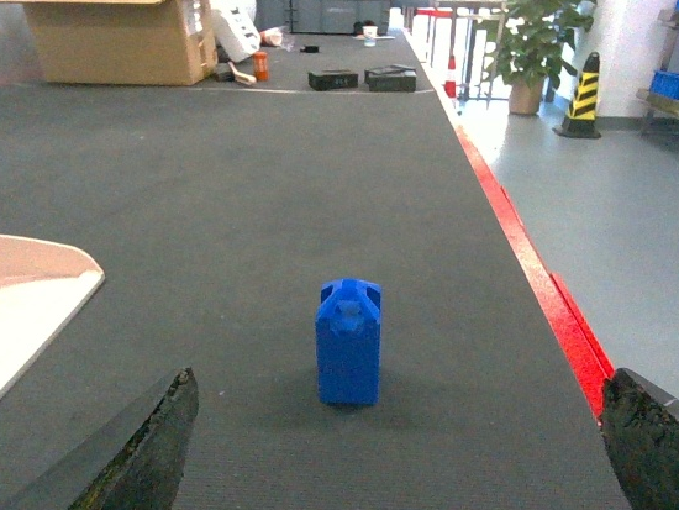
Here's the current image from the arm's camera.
The surface at <445, 499> lies at roughly 302 mm from the camera.
The distance from the surface at <103, 352> to the surface at <372, 154> is 637 mm.
Straight-line distance, the surface at <211, 489> to the surface at <348, 398>: 114 mm.
By my estimate, the surface at <211, 489> is 311 mm from the camera.
The image puts the surface at <242, 429> at a depth of 354 mm.
In this image, the depth of the surface at <372, 154> is roughly 942 mm.
The camera's distance to the surface at <103, 352> is greater than its distance to the surface at <348, 398> by 67 mm.
